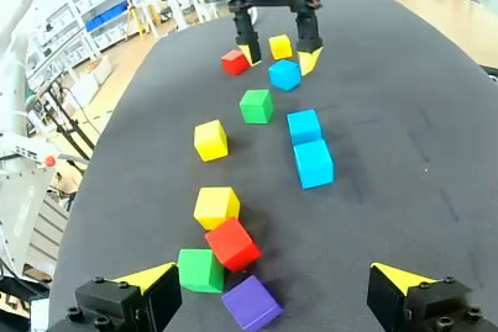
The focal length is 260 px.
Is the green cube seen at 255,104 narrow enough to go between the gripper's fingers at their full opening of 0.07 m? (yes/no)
Yes.

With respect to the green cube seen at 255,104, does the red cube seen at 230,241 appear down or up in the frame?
Down.

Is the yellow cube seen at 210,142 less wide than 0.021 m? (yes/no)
No.

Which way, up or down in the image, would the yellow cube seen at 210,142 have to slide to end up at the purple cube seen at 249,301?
Down.

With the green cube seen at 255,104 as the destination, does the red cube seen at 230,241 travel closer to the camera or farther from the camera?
Farther.

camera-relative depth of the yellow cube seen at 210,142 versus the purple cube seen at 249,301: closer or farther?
Farther.

